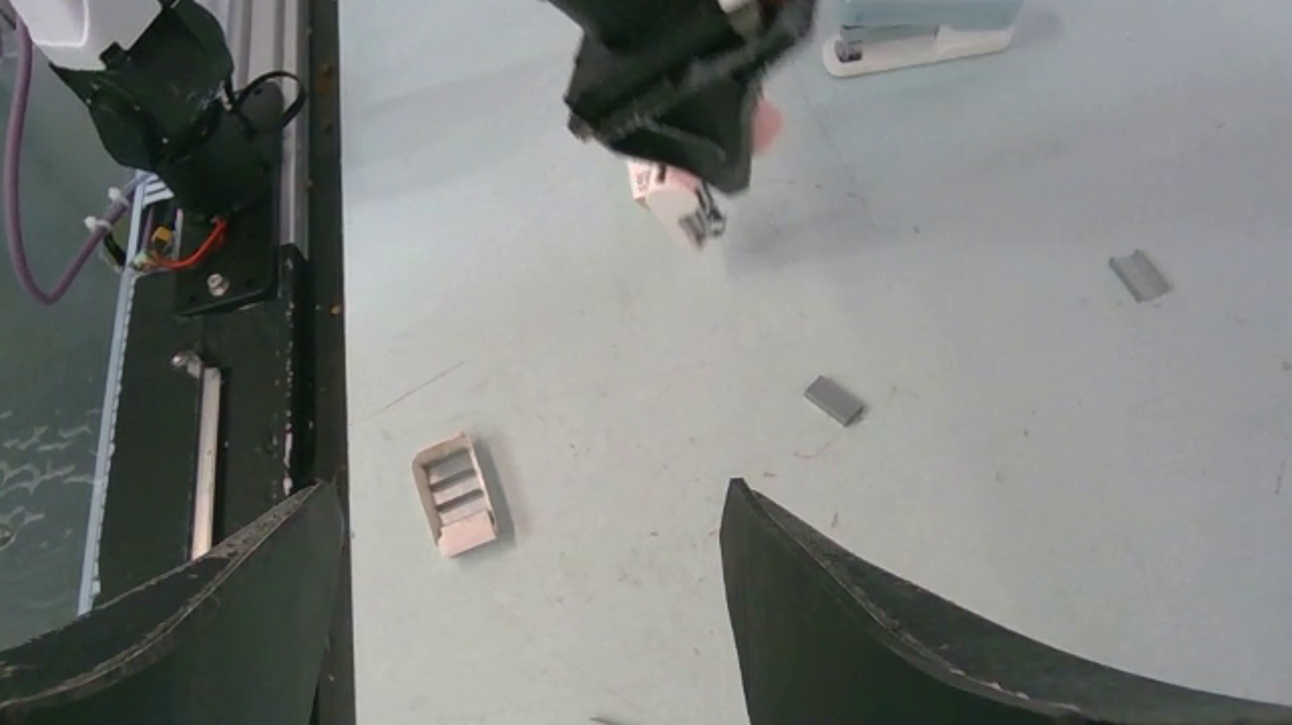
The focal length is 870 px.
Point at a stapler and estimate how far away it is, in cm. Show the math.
Pixel: (917, 17)
Opposite edges: (841, 24), (1018, 15)
Apparent size = √((1018 − 841)² + (24 − 15)²) = 177 px
Physical size ≈ 9.9 cm
Depth = focal length × physical size ÷ apparent size = 870 × 9.9 ÷ 177 = 48.7 cm
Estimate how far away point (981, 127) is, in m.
0.485
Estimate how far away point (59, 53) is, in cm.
45.9
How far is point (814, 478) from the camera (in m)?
0.416
